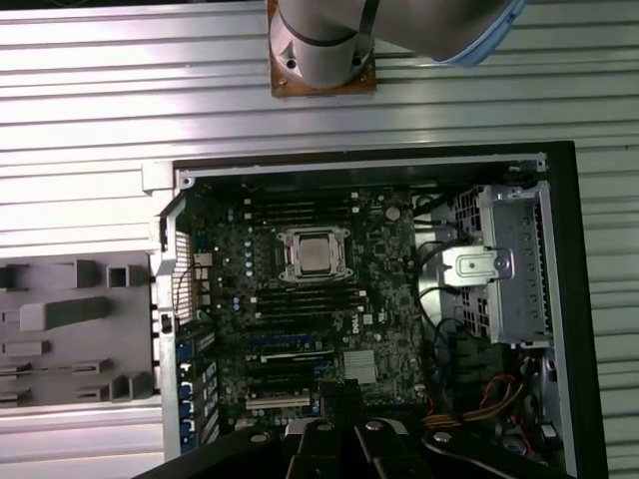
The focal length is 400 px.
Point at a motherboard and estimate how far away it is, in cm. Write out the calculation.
Location: (307, 294)
Endpoints: (203, 311), (413, 283)
Size in the image = sqrt((413 - 203)**2 + (311 - 283)**2) = 212 px
Physical size ~ 29.2 cm
Distance = focal length * physical size / size in the image = 400 * 29.2 / 212 = 55.1 cm
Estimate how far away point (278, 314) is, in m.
0.547
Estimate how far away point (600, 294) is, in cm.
58.2
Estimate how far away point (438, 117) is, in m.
0.597
